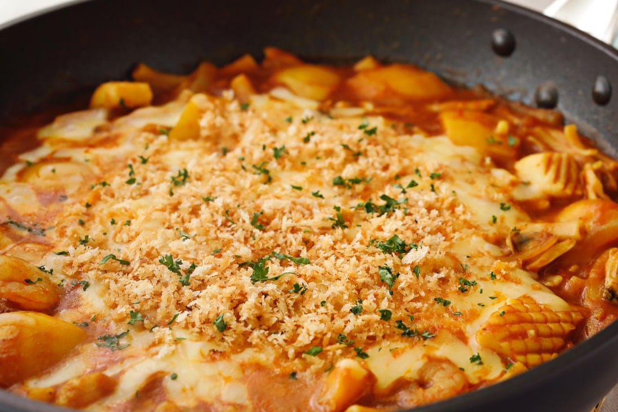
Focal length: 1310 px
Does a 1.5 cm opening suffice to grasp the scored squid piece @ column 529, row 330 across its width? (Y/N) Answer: N
